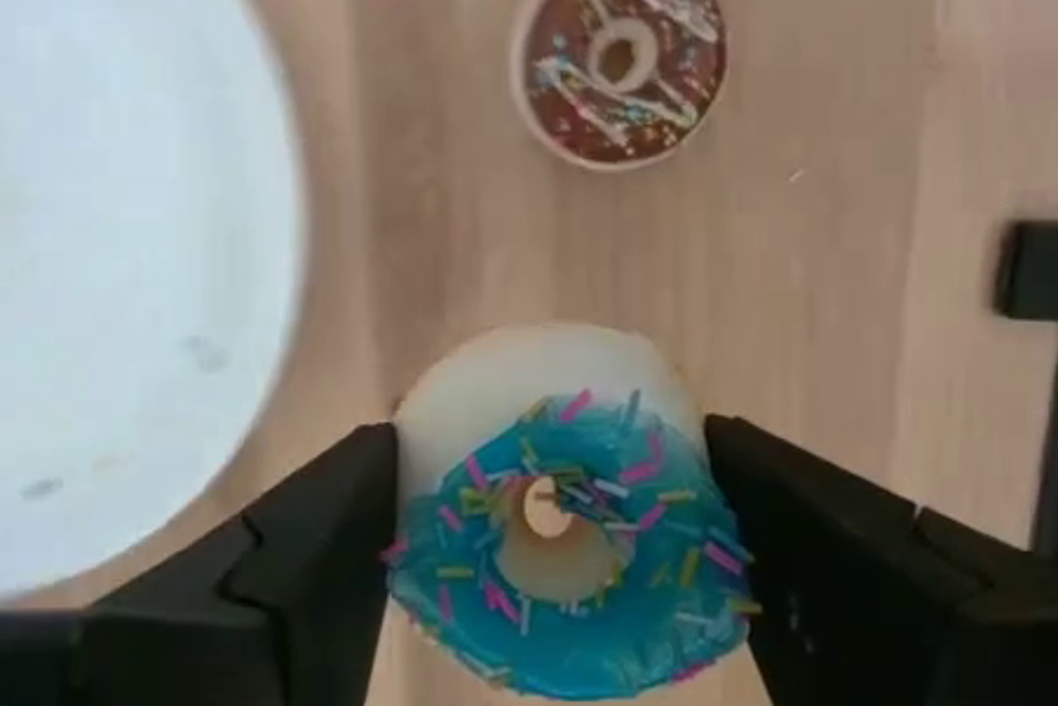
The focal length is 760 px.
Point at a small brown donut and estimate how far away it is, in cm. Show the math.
Location: (620, 38)
Edge pixels: (512, 58), (726, 58)
Apparent size = 726 - 512 = 214 px
True size ≈ 4.7 cm
Distance from the camera = focal length * true size / apparent size = 760 * 4.7 / 214 = 16.7 cm
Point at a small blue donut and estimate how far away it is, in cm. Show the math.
Location: (625, 641)
Edge pixels: (458, 656), (708, 474)
Apparent size = sqrt((708 - 458)^2 + (656 - 474)^2) = 309 px
True size ≈ 3.8 cm
Distance from the camera = focal length * true size / apparent size = 760 * 3.8 / 309 = 9.3 cm
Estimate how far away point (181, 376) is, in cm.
18.6
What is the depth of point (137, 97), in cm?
17.5
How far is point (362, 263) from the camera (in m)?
0.19
